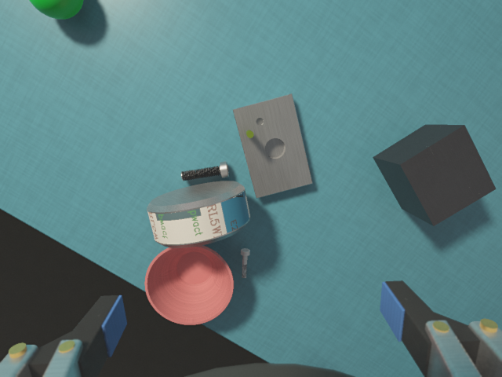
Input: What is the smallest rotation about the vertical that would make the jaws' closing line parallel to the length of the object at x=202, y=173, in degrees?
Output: about 6 deg
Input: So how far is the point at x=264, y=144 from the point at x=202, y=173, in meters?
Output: about 0.065m
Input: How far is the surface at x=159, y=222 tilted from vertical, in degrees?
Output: about 50 deg
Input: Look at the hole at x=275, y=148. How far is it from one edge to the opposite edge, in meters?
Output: about 0.019m
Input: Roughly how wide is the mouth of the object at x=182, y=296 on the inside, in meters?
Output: about 0.077m
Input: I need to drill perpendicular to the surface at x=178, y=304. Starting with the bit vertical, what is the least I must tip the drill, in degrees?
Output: about 60 deg
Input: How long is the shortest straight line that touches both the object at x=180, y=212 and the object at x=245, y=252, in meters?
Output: about 0.040m
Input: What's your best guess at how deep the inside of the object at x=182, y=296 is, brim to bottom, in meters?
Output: about 0.036m
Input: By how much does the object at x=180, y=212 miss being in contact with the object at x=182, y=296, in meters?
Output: about 0.009m
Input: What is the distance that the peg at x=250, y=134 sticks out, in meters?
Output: about 0.033m
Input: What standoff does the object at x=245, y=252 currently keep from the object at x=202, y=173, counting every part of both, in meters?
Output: about 0.076m
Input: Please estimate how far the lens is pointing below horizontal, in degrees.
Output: about 78 deg
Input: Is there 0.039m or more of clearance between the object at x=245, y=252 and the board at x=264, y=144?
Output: yes
